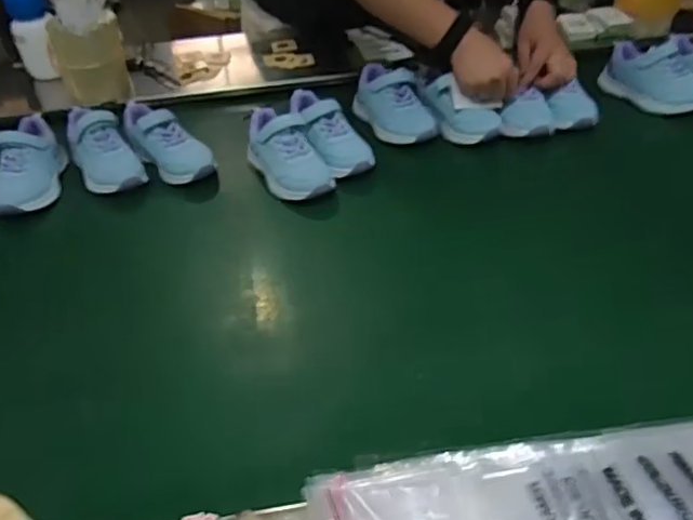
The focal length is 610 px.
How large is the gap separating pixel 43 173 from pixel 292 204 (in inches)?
13.69

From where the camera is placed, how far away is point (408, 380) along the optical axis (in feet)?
2.939

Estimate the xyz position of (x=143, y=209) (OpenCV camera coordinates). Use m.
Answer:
(-0.279, -0.067, 0.840)

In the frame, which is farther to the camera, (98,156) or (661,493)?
(98,156)

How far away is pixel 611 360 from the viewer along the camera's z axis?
2.639 ft

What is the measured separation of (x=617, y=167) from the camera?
85.4cm

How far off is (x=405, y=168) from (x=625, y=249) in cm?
32.5

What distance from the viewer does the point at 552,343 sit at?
847 mm

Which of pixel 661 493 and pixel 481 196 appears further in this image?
pixel 481 196

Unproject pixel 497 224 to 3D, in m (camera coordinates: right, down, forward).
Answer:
(0.222, -0.049, 0.904)

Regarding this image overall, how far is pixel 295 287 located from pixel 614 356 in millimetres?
452

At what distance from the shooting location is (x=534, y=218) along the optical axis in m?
0.887

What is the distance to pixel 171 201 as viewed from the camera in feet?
2.807

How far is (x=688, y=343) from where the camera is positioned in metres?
0.748

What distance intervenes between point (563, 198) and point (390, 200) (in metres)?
0.246

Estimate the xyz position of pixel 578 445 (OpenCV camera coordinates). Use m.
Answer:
(0.189, 0.153, 0.487)

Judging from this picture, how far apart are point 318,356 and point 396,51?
1.852 ft

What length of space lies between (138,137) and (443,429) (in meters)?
0.598

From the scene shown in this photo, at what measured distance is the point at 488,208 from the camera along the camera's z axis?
0.915 m

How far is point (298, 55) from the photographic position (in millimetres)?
1124

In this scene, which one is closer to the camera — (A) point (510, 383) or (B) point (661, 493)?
(B) point (661, 493)
